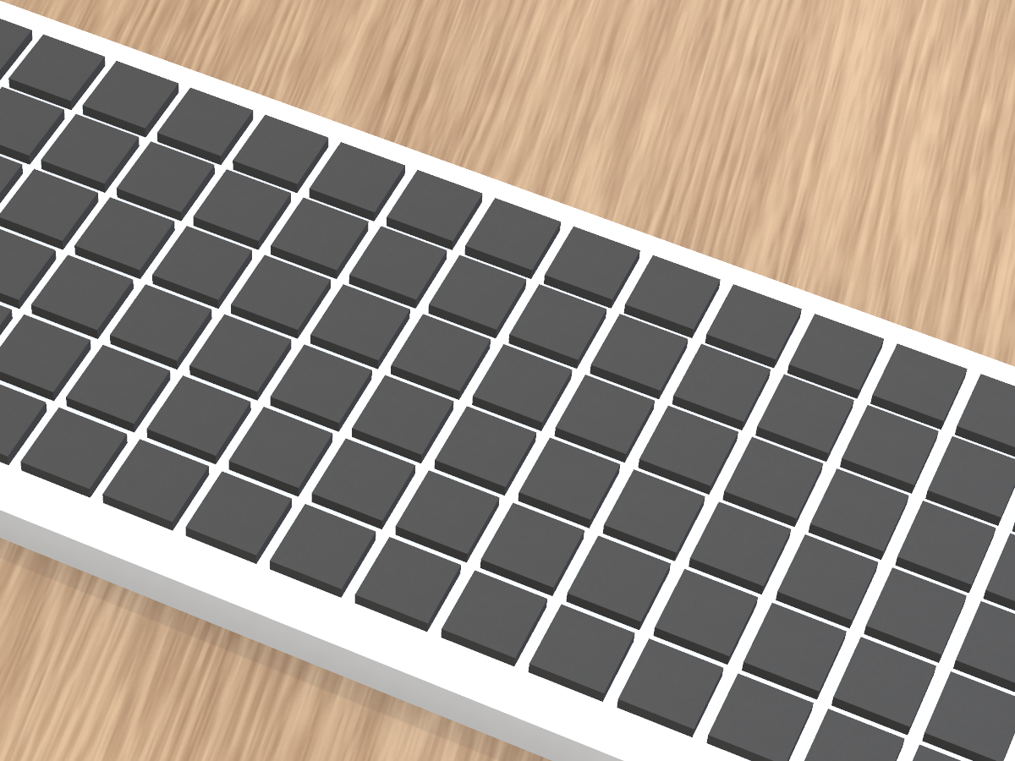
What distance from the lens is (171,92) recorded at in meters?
0.709

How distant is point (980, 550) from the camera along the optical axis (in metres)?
0.638

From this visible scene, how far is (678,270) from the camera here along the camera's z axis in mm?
683

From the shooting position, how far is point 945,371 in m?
0.668

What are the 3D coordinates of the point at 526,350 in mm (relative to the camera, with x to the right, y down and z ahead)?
(4, -6, 670)

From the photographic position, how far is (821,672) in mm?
617

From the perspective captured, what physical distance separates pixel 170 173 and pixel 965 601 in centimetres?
20.0

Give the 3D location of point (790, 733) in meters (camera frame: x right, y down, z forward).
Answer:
(0.055, 0.069, 0.608)

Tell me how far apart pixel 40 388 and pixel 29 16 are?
11.4 cm

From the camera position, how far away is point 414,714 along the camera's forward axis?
2.054 feet

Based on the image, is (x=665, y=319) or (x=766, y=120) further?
(x=766, y=120)

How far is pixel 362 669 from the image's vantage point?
0.624 meters

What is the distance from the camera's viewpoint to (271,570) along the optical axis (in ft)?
2.065

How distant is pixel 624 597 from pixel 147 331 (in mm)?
120

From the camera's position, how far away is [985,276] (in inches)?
27.92

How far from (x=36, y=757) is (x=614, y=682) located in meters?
0.115

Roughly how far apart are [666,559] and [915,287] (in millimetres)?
108

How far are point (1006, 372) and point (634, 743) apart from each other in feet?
0.420

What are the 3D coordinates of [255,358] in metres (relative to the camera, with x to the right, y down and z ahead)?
(-0.053, -0.005, 0.661)
